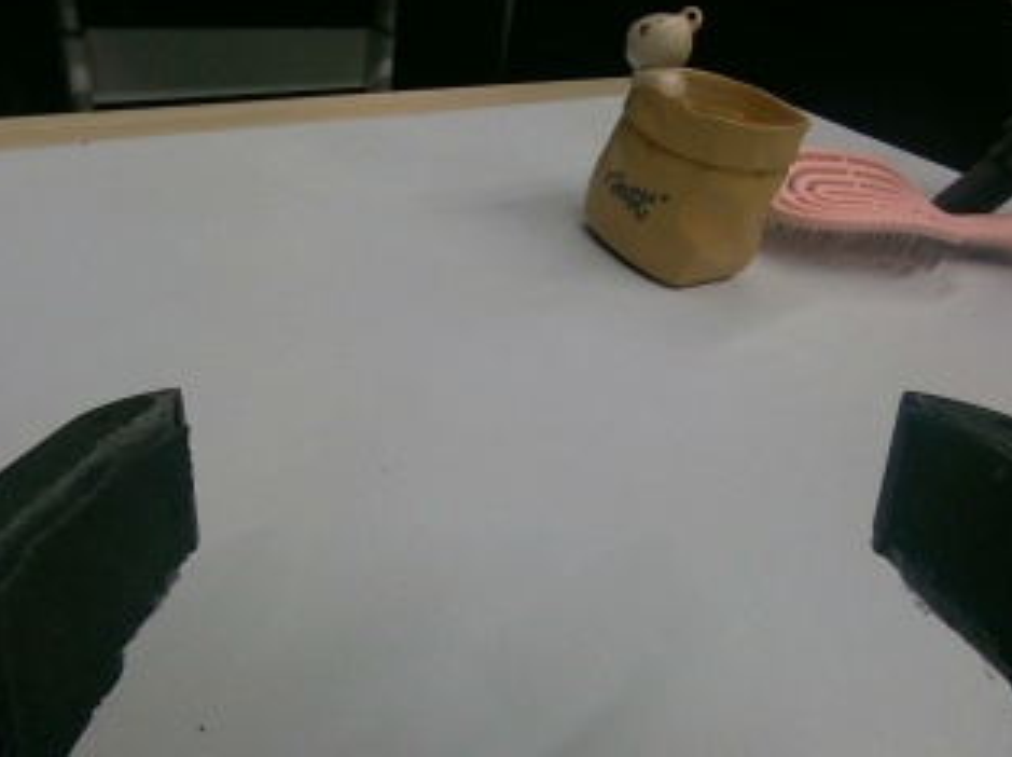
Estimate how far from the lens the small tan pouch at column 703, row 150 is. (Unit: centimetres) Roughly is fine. Looks like 28 cm.
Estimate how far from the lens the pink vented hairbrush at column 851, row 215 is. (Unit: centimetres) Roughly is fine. Looks like 37 cm.
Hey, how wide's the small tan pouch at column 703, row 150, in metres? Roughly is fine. That'd be about 0.08 m.
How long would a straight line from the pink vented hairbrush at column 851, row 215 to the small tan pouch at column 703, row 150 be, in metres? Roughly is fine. 0.13 m
